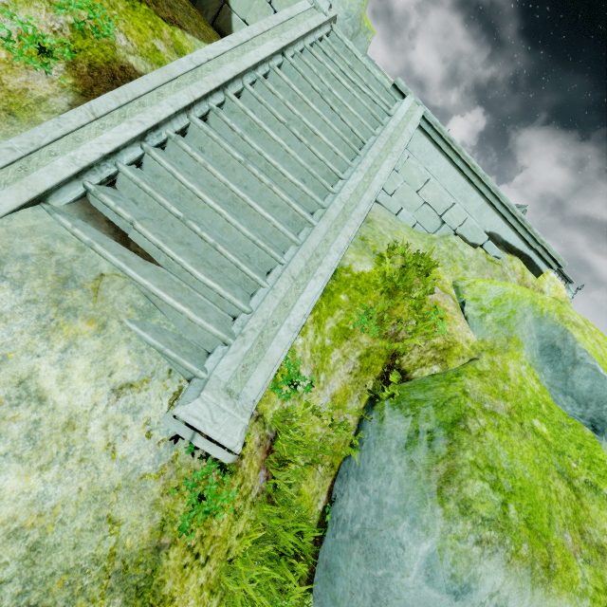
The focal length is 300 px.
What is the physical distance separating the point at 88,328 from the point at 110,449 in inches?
38.5

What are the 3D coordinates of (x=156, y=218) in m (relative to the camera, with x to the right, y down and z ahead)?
(-1.60, -0.92, 3.31)

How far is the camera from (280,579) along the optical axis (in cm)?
325

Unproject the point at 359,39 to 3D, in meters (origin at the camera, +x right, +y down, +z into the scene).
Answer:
(2.33, -10.93, 12.55)

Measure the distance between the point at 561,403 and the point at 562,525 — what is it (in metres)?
2.36

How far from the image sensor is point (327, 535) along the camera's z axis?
398 centimetres

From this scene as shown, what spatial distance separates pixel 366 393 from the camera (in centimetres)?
450

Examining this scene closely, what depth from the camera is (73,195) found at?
9.34 ft

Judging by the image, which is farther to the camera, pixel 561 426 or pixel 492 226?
pixel 492 226

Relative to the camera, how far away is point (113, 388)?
2502mm

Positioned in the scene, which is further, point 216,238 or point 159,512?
point 216,238

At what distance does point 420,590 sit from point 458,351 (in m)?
3.14

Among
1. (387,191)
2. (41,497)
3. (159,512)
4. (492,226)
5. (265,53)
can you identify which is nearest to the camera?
(41,497)

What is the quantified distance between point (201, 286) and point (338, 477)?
10.6ft

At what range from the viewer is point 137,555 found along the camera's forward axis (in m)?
2.32

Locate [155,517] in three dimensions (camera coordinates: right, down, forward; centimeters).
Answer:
(-120, 173, 246)

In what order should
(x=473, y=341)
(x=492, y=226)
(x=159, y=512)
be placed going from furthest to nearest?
(x=492, y=226) > (x=473, y=341) > (x=159, y=512)

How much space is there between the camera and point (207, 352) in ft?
10.2

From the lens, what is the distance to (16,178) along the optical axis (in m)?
2.55

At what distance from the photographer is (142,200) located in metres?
3.25

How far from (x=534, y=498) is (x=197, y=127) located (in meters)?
6.10

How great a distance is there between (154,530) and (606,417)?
255 inches

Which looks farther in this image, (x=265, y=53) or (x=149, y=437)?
(x=265, y=53)
